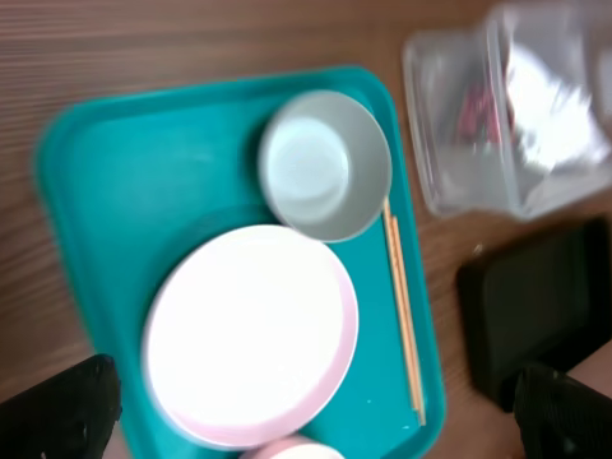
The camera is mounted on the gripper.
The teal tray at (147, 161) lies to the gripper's left.
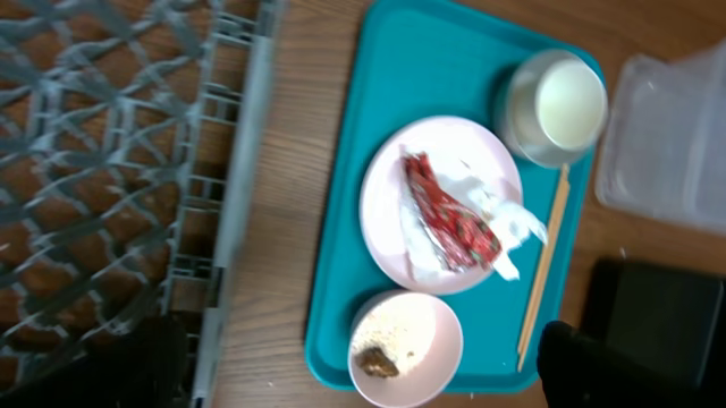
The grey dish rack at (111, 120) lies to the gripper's left.
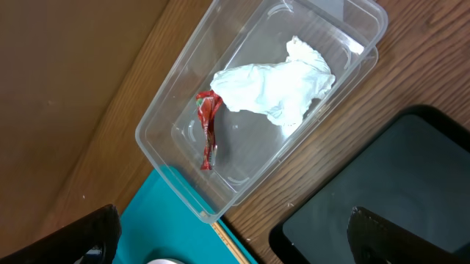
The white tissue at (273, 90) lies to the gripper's right.
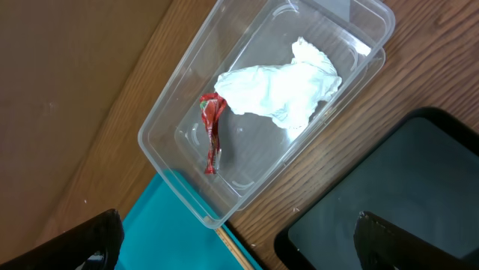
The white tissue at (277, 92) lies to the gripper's right.
